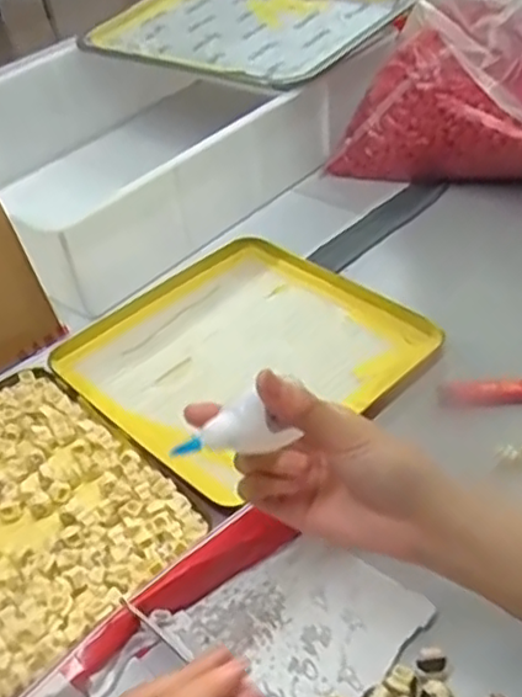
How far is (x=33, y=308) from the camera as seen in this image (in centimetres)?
63.7

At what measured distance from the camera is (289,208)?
0.806 meters

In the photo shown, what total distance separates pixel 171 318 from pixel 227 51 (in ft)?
1.185

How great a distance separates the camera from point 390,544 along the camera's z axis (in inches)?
14.82

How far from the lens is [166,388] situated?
1.902ft

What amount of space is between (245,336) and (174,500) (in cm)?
18.5

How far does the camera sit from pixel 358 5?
87.2 centimetres

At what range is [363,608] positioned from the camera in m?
0.417

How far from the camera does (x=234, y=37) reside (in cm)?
87.0

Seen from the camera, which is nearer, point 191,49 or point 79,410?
point 79,410

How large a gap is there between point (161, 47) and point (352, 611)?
69.7 centimetres

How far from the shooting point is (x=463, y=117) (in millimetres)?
699

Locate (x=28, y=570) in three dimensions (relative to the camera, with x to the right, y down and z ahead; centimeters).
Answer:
(-14.5, 13.8, 45.0)

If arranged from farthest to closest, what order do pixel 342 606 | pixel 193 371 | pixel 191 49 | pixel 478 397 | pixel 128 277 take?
pixel 191 49 → pixel 128 277 → pixel 193 371 → pixel 478 397 → pixel 342 606

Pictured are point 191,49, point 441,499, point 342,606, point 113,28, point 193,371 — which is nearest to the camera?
point 441,499

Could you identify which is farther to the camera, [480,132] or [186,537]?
[480,132]

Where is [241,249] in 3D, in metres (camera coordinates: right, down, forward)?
(-0.018, -0.092, 0.706)

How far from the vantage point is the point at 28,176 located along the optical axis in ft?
2.954

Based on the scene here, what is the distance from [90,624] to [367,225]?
504mm

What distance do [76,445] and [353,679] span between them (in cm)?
25.6

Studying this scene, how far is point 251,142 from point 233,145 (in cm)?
2.6

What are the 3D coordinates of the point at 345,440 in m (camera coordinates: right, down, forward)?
(0.042, 0.046, 0.370)

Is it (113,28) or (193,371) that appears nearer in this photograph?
(193,371)
